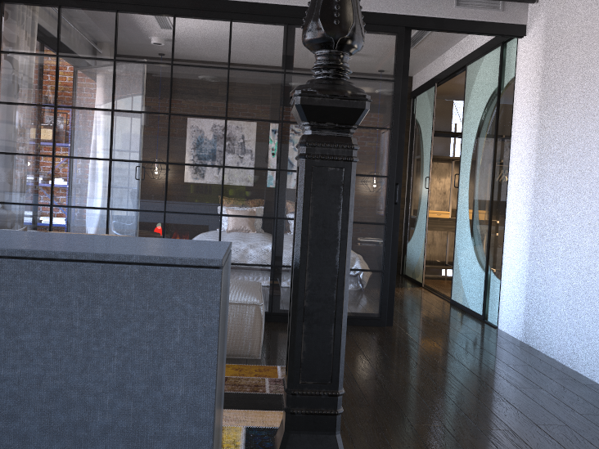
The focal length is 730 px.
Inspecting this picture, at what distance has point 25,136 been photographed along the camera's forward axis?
5531 millimetres

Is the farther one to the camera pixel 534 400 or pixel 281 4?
pixel 281 4

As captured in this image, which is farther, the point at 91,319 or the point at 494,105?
the point at 494,105

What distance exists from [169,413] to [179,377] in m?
0.08

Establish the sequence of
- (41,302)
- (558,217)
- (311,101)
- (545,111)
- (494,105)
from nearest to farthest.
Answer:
(41,302) < (311,101) < (558,217) < (545,111) < (494,105)

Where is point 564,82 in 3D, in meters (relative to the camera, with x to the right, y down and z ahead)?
(1.81, -0.97, 4.92)

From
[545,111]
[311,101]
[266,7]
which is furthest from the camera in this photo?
[266,7]

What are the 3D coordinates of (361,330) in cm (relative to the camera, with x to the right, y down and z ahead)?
(47, 81, 551)

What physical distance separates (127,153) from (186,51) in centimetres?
90

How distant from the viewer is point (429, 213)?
952 cm

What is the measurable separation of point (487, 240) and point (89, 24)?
3.70 metres

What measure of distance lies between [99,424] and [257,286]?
339cm

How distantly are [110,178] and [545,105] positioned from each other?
10.8 ft

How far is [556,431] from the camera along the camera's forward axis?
10.6 feet

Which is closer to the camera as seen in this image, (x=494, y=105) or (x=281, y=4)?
(x=281, y=4)

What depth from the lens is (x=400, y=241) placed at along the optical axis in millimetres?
10009

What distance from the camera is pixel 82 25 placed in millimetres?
5522

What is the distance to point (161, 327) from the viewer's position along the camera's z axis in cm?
164

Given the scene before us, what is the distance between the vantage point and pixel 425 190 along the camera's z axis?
346 inches

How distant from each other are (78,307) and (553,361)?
3.89 m

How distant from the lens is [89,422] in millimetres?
1643

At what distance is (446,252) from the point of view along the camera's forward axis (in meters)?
10.0

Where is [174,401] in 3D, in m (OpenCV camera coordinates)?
(-0.28, 0.40, 1.65)
